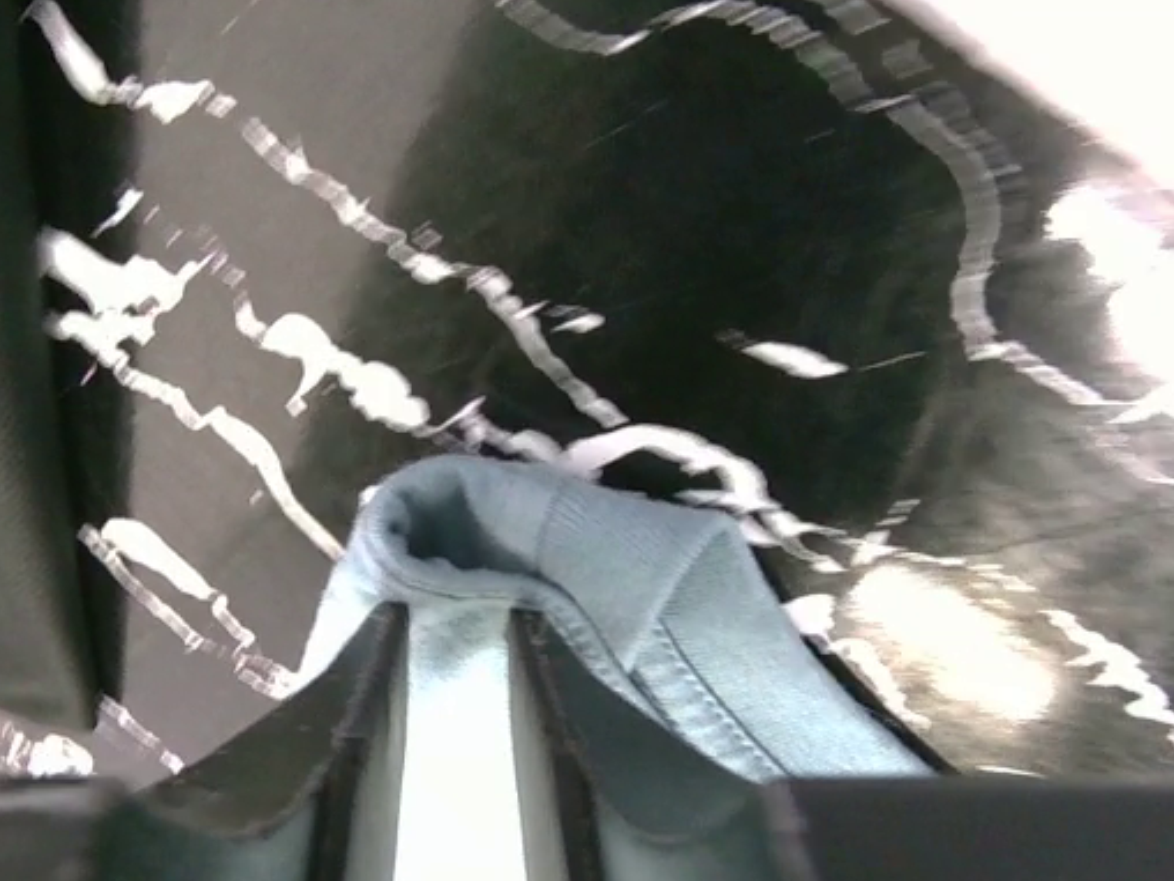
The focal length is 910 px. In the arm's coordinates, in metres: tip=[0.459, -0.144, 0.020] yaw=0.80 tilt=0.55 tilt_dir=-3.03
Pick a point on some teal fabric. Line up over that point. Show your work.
Teal fabric: pixel (655, 590)
Where the gripper would land: (456, 624)
Offset right in the image: about 0.031 m
Offset up in the image: about 0.017 m
Image right, in the arm's axes = (cos(yaw), sin(yaw)) = (cos(0.80), sin(0.80)) = (0.697, 0.717)
Image up, in the arm's axes = (-sin(yaw), cos(yaw)) = (-0.717, 0.697)
Move = offset right * image right + offset up * image up = 0.031 * (0.697, 0.717) + 0.017 * (-0.717, 0.697) = (0.009, 0.034) m
New position = tip + move = (0.459, -0.144) + (0.009, 0.034) = (0.468, -0.110) m
Distance to move = sqrt(0.009^2 + 0.034^2) = 0.035 m
Lined up already (within 0.02 m)? 0.035 >= 0.02, so no
